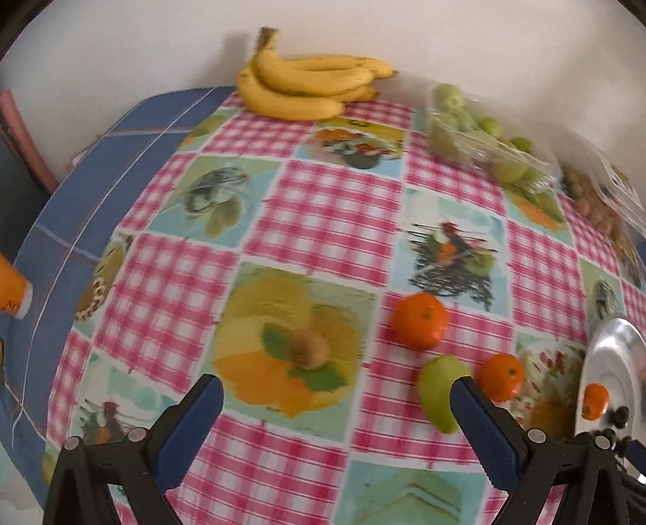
If you measured straight from the spot at (329, 82) to the green pear at (441, 393) with a ruler, what would you get, in centimetres?

34.2 cm.

Which one is deeper in the image, the small brown kiwi-like fruit at (309, 349) or the spot at (329, 82)?

The spot at (329, 82).

What is the distance between the camera and the spot at (387, 405), in centimetres?

16.4 cm.

How far into the scene is the green pear at (441, 393), counting from the camera, in centimetres?

13.9 cm.

the depth at the spot at (244, 83), in centimetres?

31.3 cm.

Quick one: depth of the spot at (161, 141), in centimetres?

32.4 cm.

